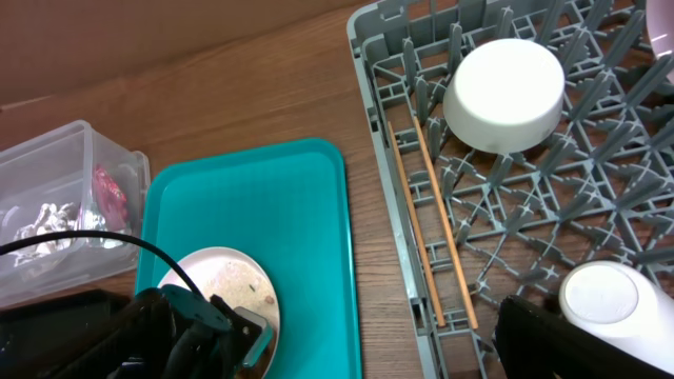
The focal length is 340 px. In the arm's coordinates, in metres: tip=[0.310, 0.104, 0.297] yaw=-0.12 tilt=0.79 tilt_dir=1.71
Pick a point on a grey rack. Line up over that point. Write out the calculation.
Grey rack: at (562, 205)
Where the gripper would land: (405, 305)
Error right in the picture ≈ 0.168 m
Error up in the picture ≈ 0.099 m
Picture right, in the arm's axes = (cos(yaw), sin(yaw)) = (cos(-0.12), sin(-0.12)) = (0.993, -0.120)
Picture up, in the arm's axes = (-sin(yaw), cos(yaw)) = (0.120, 0.993)
Move = error right × picture right + error up × picture up = 0.168 × (0.993, -0.120) + 0.099 × (0.120, 0.993) = (0.179, 0.078) m
Goal = tip + move = (0.310, 0.104) + (0.179, 0.078) = (0.489, 0.182) m
Distance to move = √(0.179² + 0.078²) = 0.195 m
Lined up to begin with (within 0.02 m)? 0.195 ≥ 0.02, so no
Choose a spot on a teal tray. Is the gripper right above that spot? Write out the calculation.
Teal tray: at (256, 201)
Where the gripper would land: (405, 305)
Error right in the picture ≈ -0.195 m
Error up in the picture ≈ 0.135 m
Picture right, in the arm's axes = (cos(yaw), sin(yaw)) = (cos(-0.12), sin(-0.12)) = (0.993, -0.120)
Picture up, in the arm's axes = (-sin(yaw), cos(yaw)) = (0.120, 0.993)
Move = error right × picture right + error up × picture up = -0.195 × (0.993, -0.120) + 0.135 × (0.120, 0.993) = (-0.177, 0.157) m
Goal = tip + move = (0.310, 0.104) + (-0.177, 0.157) = (0.133, 0.261) m
Distance to move = √((-0.177)² + 0.157²) = 0.237 m
Lined up (within 0.02 m)? 0.237 ≥ 0.02, so no
